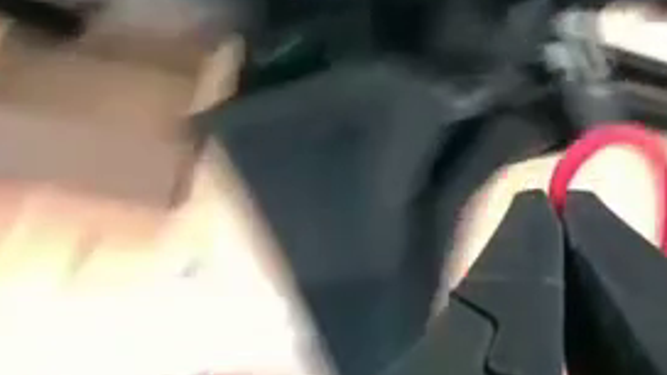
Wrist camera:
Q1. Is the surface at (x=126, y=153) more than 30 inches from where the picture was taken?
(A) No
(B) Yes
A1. A

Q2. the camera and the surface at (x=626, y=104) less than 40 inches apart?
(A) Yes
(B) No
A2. A

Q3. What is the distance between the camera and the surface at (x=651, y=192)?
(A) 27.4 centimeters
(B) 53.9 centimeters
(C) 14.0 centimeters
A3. B

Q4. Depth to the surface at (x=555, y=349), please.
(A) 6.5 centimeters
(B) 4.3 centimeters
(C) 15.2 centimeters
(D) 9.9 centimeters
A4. A

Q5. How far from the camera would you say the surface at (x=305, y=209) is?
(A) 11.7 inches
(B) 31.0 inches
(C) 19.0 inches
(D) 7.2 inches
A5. D

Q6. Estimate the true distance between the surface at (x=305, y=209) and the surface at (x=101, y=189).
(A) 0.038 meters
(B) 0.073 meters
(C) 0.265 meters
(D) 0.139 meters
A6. C

